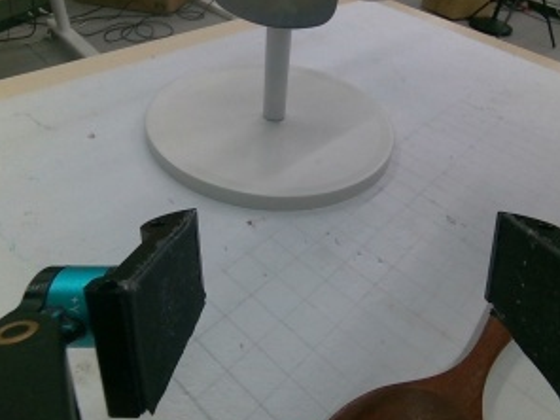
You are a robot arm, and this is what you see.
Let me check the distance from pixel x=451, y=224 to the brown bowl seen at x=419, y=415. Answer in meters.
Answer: Approximately 0.151m
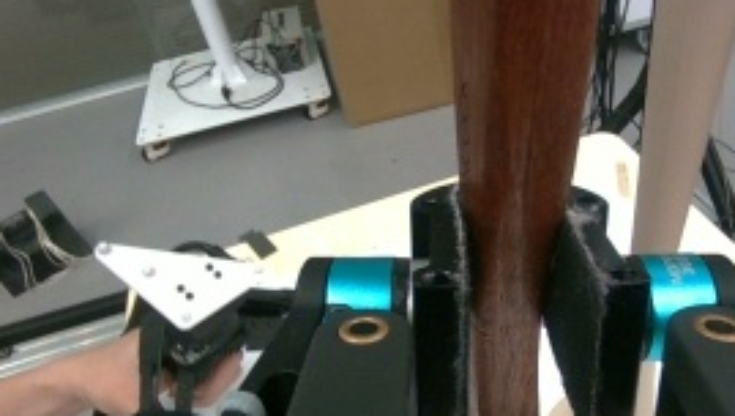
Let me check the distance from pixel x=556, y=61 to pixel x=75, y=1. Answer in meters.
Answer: Approximately 2.713m
